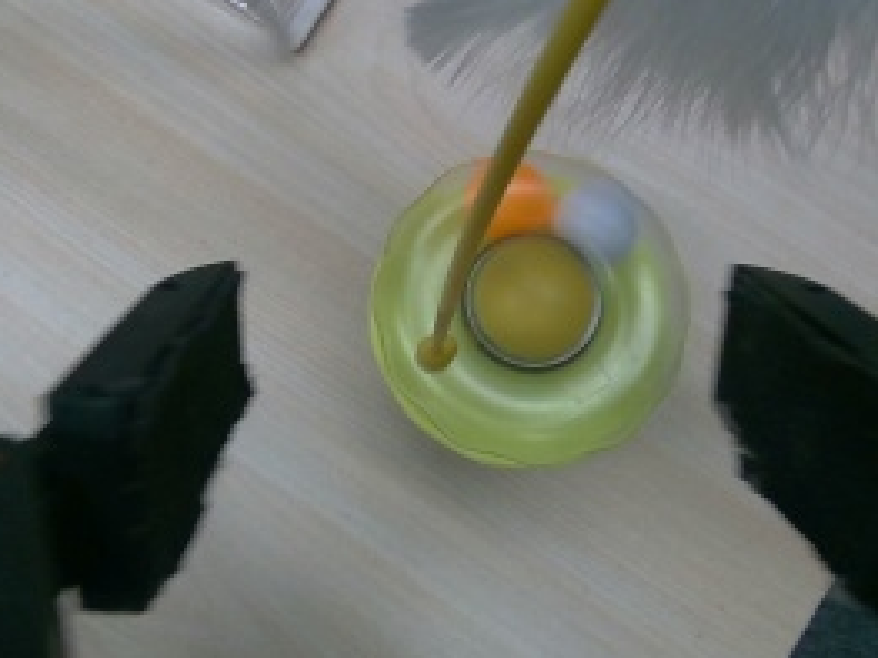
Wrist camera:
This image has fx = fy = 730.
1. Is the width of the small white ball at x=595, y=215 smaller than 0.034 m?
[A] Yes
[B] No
A
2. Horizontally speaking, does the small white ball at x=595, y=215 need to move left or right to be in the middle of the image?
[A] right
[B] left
B
